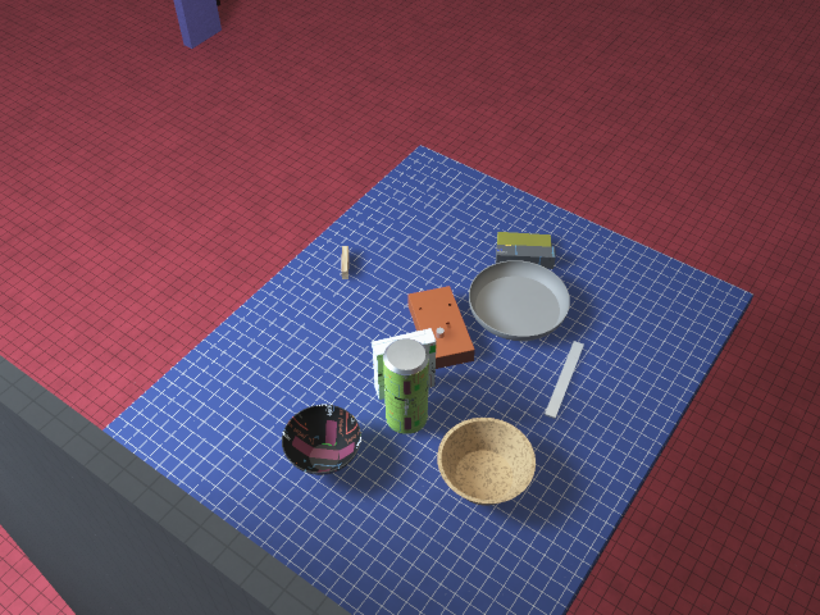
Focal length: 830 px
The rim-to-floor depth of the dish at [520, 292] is 2.2 cm.
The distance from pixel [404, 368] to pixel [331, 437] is 15.5 cm.
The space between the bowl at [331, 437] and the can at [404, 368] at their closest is 4.2 cm.
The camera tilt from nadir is 41 deg.
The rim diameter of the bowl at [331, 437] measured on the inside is 9.2 cm.
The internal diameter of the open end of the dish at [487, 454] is 10.5 cm.
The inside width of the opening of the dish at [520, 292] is 13.7 cm.
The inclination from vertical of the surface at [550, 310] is 90 deg.
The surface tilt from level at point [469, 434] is 65 deg.
